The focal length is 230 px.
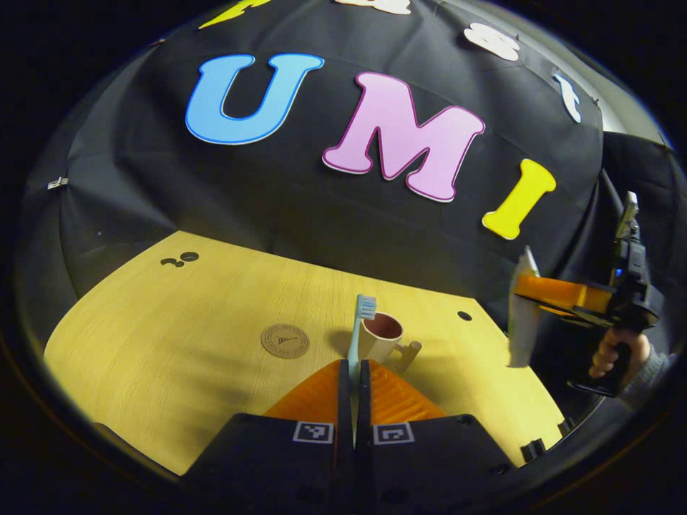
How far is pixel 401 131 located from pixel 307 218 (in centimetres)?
35.0

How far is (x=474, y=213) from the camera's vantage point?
1.866ft

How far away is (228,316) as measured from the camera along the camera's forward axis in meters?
0.40

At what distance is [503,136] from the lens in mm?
437

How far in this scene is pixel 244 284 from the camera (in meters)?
0.51

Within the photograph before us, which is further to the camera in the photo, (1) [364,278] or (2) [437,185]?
(1) [364,278]

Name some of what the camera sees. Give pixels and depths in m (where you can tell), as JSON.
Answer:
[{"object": "toothbrush", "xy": [354, 347]}, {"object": "coaster", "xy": [285, 340], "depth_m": 0.388}]

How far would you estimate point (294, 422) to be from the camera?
64mm

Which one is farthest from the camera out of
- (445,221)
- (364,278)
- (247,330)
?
(364,278)

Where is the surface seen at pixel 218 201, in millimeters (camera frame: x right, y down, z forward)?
(-352, -179, 558)

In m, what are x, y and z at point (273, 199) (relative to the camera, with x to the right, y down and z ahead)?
(-0.183, -0.172, 0.561)

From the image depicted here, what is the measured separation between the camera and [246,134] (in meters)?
0.43

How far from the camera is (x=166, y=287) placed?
39.2 centimetres

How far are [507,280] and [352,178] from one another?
69.8 cm

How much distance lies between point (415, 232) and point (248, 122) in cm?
54.5

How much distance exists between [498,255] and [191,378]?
0.88 m

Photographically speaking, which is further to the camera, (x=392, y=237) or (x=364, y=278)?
(x=364, y=278)

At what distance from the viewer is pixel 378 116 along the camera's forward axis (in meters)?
0.43
